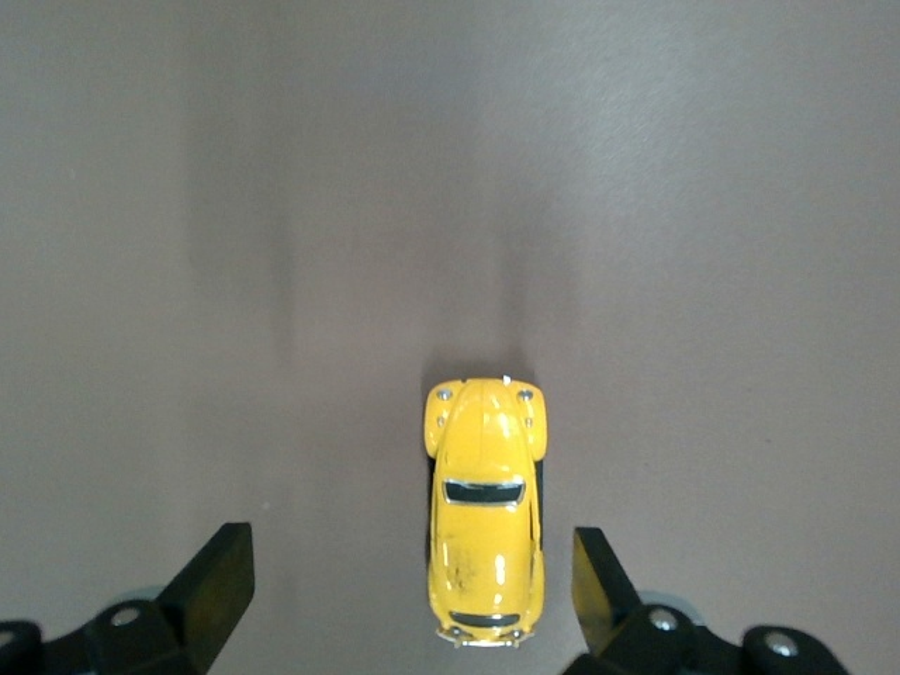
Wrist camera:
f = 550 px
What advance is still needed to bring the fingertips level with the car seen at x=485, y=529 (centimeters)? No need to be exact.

Around 3 cm forward.

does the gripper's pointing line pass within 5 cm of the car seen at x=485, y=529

Yep

